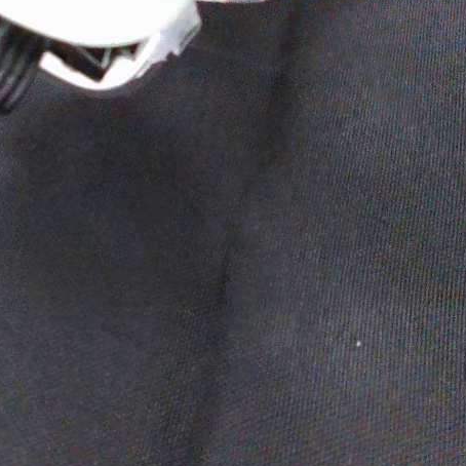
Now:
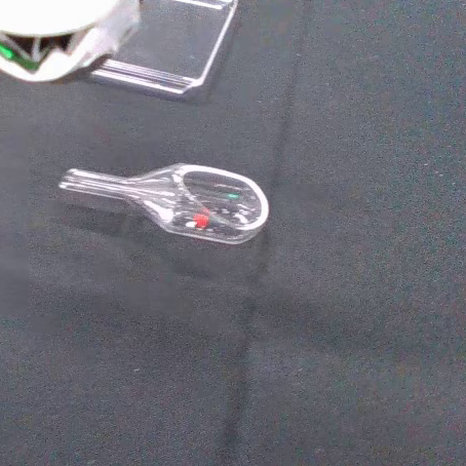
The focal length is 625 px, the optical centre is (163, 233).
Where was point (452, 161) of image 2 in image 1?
out of view
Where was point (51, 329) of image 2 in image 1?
out of view
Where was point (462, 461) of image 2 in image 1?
out of view
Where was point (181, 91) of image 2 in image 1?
out of view
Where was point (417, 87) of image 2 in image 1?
out of view
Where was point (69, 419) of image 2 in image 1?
out of view
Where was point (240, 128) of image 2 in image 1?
out of view
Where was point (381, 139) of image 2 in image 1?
out of view
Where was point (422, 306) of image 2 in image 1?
out of view
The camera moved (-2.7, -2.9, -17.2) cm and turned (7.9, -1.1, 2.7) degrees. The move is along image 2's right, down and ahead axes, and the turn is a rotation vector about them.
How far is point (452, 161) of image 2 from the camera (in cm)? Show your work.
Match in image 1: out of view, so can't triangulate
Depth ≈ 35.2 cm
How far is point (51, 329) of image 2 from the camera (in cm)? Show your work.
Match in image 1: out of view, so can't triangulate
Depth ≈ 28.9 cm
